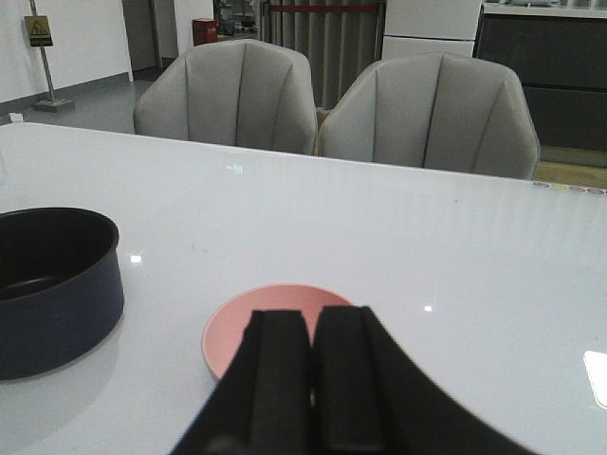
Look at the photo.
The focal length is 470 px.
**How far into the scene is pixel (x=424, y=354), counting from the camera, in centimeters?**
44.4 centimeters

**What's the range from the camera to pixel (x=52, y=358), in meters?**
0.404 meters

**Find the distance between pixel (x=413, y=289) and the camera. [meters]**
0.536 meters

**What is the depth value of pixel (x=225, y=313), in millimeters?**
399 millimeters

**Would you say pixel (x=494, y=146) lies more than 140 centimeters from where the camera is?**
no

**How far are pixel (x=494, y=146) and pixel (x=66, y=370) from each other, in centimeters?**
93.5 centimeters

